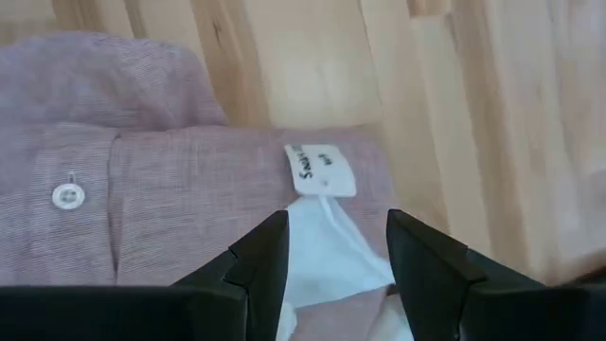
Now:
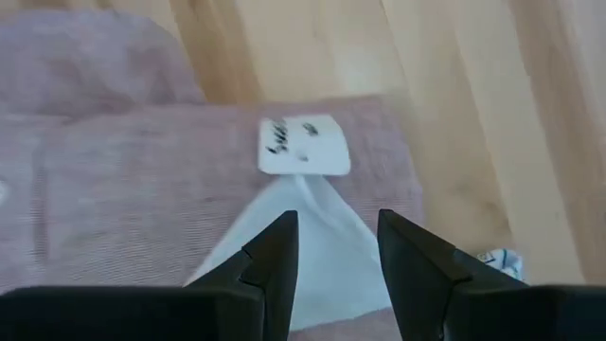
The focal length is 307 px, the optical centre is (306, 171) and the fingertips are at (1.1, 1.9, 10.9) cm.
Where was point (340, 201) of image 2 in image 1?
[344, 215]
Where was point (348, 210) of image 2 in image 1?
[350, 223]
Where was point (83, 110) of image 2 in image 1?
[130, 125]
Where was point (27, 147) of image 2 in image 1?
[95, 155]
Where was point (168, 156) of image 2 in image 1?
[214, 172]
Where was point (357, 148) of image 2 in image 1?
[356, 175]
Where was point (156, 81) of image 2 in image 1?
[188, 103]
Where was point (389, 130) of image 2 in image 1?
[376, 160]
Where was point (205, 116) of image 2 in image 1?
[238, 139]
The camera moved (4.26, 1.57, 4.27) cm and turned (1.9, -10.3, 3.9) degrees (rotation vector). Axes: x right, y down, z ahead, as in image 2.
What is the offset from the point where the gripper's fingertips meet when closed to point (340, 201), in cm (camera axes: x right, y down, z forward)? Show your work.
Match in image 1: (344, 215)
Lens distortion: small
Corrected for the turn = (344, 215) rotated by (-1.9, 10.3, -3.9) degrees = (406, 223)
Parallax in x = 406 − 340 = 66 px
Pixels from centre = 406 − 306 = 100 px
Depth = (focal length × move right − pixels from centre × move ahead) ÷ parallax = (307 × 4.26 − 100 × 4.27) ÷ 66 = (1307.82 − 427) ÷ 66 = 880.82 ÷ 66 = 13.3 cm
Right of the camera = (x − centre x) × depth ÷ focal length = (340 − 306) × 13.3 ÷ 307 = 1.5 cm
Down from the camera = (y − centre y) × depth ÷ focal length = (201 − 171) × 13.3 ÷ 307 = 1.3 cm
Offset = (right, down, depth) − fingertips = (1.5, 1.3, 13.3) − (1.1, 1.9, 10.9) = (0.4, -0.6, 2.4) cm
Between the fingers? no
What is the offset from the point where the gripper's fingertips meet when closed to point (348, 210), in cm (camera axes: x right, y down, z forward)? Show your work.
Match in image 1: (350, 223)
Lens distortion: small
Corrected for the turn = (350, 223) rotated by (-1.9, 10.3, -3.9) degrees = (413, 231)
Parallax in x = 413 − 348 = 65 px
Pixels from centre = 413 − 306 = 107 px
Depth = (focal length × move right − pixels from centre × move ahead) ÷ parallax = (307 × 4.26 − 107 × 4.27) ÷ 65 = (1307.82 − 456.89) ÷ 65 = 850.93 ÷ 65 = 13.1 cm
Right of the camera = (x − centre x) × depth ÷ focal length = (348 − 306) × 13.1 ÷ 307 = 1.8 cm
Down from the camera = (y − centre y) × depth ÷ focal length = (210 − 171) × 13.1 ÷ 307 = 1.7 cm
Offset = (right, down, depth) − fingertips = (1.8, 1.7, 13.1) − (1.1, 1.9, 10.9) = (0.7, -0.2, 2.2) cm
Between the fingers? no
